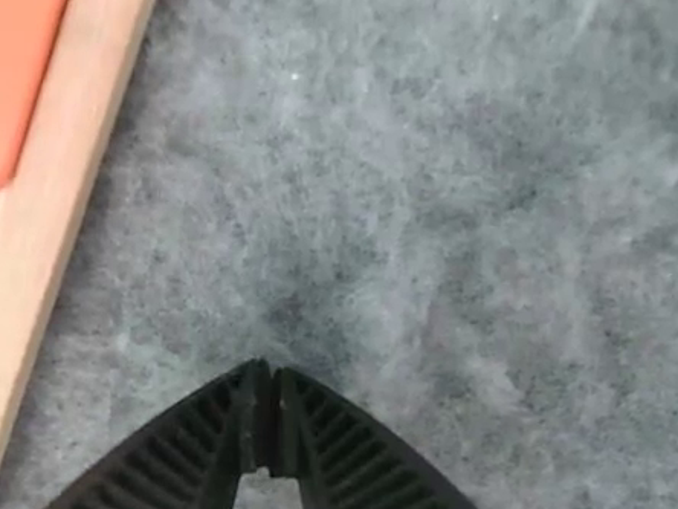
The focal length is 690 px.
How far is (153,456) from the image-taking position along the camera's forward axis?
0.322 ft

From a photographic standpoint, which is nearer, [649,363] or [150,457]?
[150,457]

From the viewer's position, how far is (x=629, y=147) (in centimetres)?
12.3

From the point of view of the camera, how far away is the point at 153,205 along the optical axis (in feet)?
0.382

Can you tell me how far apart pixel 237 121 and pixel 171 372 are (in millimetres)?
45

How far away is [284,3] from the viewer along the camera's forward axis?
4.48 inches

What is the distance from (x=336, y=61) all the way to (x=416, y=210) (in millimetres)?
28

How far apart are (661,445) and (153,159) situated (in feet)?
0.354

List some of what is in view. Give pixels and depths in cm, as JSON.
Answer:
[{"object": "wooden tray", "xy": [78, 201], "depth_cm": 11.0}]

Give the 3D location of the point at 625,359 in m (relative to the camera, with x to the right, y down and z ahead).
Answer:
(0.053, 0.020, 0.129)

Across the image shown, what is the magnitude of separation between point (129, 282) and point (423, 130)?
0.057 meters

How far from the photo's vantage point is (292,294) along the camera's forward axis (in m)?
0.121

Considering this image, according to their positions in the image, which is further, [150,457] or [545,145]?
[545,145]

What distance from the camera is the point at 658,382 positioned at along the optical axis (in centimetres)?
13.1

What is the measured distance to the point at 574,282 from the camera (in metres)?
0.126

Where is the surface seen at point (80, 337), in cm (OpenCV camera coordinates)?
(-4.5, 1.4, 11.9)

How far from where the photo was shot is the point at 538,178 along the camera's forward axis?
12.2 cm
